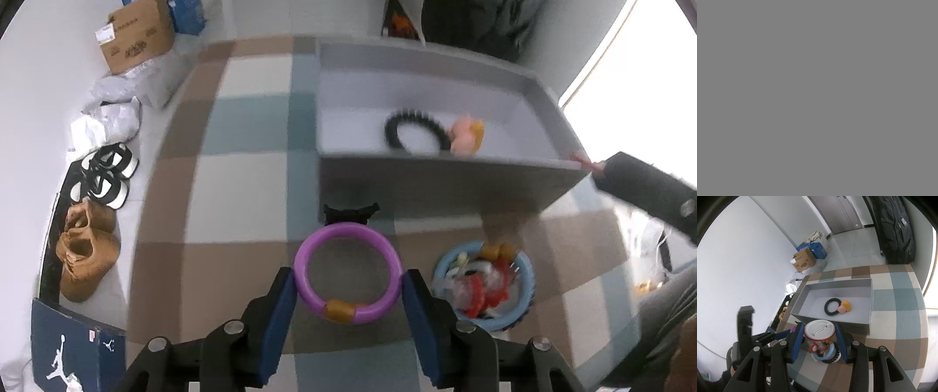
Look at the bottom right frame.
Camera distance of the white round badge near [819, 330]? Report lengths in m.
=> About 0.115 meters from the camera.
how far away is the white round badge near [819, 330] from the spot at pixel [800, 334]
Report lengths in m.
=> They're about 0.026 meters apart.
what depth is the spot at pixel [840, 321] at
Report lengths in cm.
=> Looks like 14.4 centimeters.
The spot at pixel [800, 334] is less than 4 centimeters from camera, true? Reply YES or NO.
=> NO
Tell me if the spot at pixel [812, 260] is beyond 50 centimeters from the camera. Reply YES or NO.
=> YES
